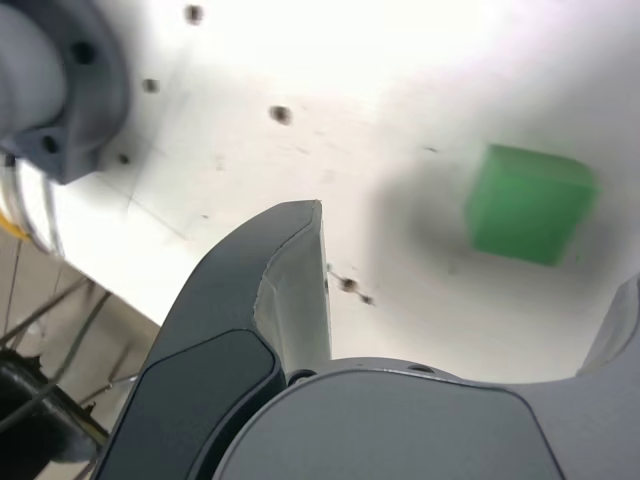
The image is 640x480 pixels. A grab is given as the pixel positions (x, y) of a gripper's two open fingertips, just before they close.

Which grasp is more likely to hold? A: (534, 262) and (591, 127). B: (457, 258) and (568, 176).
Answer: A

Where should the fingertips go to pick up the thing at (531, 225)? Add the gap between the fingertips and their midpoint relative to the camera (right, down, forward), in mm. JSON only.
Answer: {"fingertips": [[447, 139], [589, 242]], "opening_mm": 90, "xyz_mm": [101, -24, 193]}

